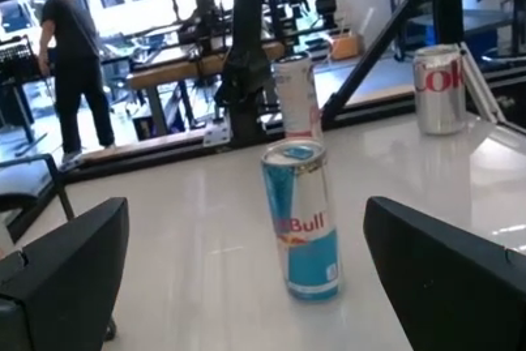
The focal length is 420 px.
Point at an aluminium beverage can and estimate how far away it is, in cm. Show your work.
Position in the image: (295, 157)
Edges: (291, 139), (313, 301)
Size in pixels = sqrt((313 - 291)**2 + (301 - 139)**2) = 163 px
Actual size ~ 14.1 cm
Distance = focal length * actual size / size in pixels = 420 * 14.1 / 163 = 36.3 cm
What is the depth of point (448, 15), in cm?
69.4
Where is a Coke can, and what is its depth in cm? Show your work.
Position in the image: (436, 64)
Edges: (437, 46), (442, 135)
Size in pixels = sqrt((442 - 437)**2 + (135 - 46)**2) = 89 px
Actual size ~ 13.2 cm
Distance = focal length * actual size / size in pixels = 420 * 13.2 / 89 = 62.3 cm
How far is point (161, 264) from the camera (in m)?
0.484
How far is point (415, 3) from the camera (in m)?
0.684
